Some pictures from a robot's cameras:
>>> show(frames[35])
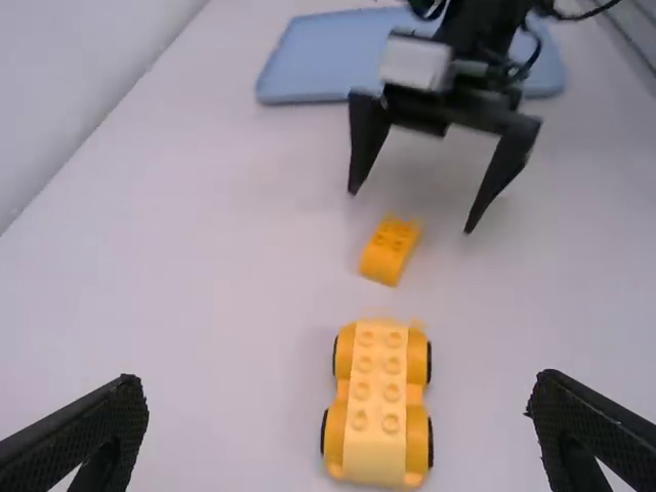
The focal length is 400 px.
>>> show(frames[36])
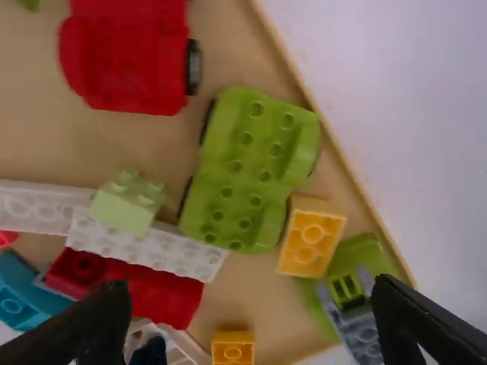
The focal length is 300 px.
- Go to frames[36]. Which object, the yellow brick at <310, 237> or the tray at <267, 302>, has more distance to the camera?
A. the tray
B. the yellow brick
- A. the tray
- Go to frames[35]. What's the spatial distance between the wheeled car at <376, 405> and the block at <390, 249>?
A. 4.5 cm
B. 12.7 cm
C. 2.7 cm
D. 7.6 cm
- B. 12.7 cm
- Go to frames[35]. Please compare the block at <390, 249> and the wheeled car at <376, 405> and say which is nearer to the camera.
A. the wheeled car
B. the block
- A. the wheeled car
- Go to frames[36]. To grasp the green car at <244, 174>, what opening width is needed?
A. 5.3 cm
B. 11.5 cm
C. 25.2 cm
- A. 5.3 cm
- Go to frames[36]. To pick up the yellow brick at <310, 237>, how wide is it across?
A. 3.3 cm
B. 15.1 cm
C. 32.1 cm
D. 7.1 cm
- A. 3.3 cm
